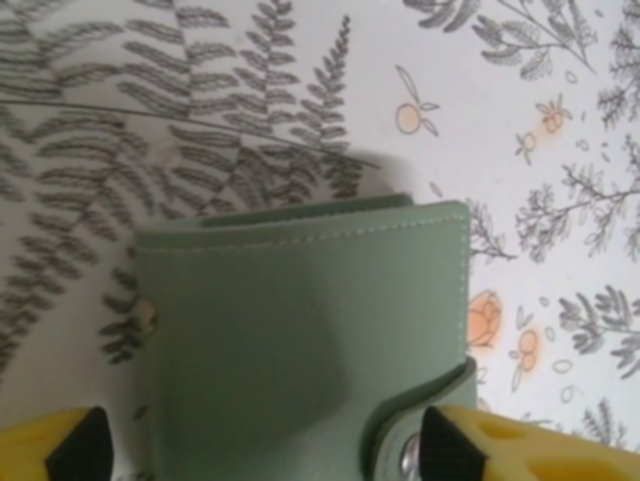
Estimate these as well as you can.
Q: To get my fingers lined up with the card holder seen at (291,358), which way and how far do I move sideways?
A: Right by 5 mm
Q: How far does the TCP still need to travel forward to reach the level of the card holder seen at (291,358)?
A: About 10 mm
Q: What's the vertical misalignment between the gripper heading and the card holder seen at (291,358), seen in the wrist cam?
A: Up by 8 mm
